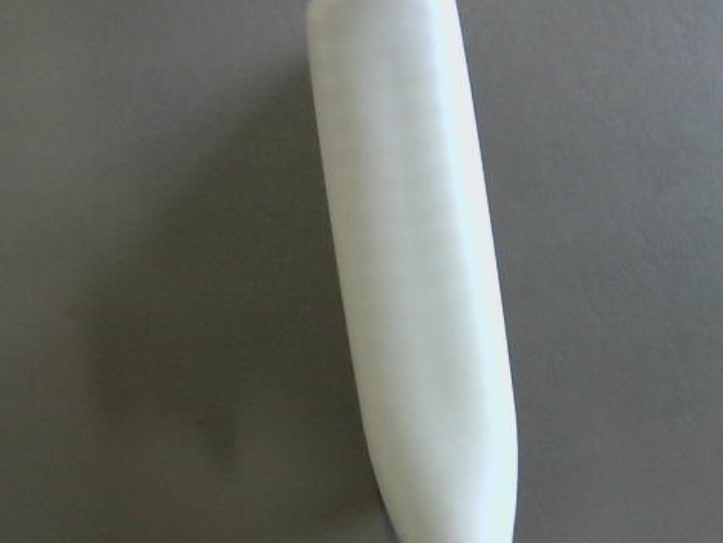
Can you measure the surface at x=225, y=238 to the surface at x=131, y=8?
3.3 inches

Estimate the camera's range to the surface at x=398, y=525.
7.2 inches

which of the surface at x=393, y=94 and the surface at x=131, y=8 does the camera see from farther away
The surface at x=131, y=8

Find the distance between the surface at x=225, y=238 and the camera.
9.4 inches

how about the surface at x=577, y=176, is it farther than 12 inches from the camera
No

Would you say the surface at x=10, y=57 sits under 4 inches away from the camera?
No

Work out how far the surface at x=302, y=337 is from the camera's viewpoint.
9.4 inches

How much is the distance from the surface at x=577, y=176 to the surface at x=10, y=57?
7.6 inches

